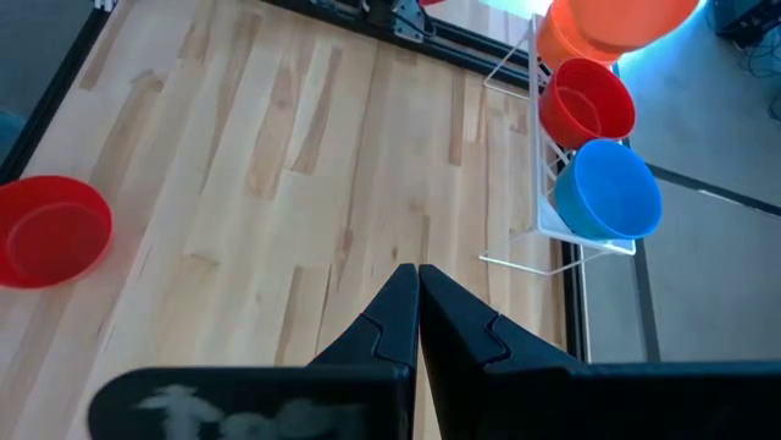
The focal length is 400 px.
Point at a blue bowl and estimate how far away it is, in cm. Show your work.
Position in the image: (605, 191)
Opposite edges: (554, 189), (658, 189)
Apparent span = 658 − 554 = 104 px
Real span ≈ 12.2 cm
Distance from the camera = focal length × real span / apparent span = 400 × 12.2 / 104 = 46.9 cm
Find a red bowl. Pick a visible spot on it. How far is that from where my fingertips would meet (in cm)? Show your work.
Where the fingertips would meet: at (427, 286), depth ≈ 10.9 cm
Red bowl: at (55, 218), depth ≈ 43.6 cm
Ahead = object depth − fingertip depth = 43.6 − 10.9 = 32.7 cm
Right of the fingertips ≈ -38.0 cm
Down from the fingertips ≈ -1.9 cm
Straight-line distance = √(ahead² + right² + down²) = √(32.7² + (-38.0)² + (-1.9)²) = 50.2 cm
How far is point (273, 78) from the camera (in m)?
0.588
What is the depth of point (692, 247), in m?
2.003
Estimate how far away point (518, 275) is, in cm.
59.6
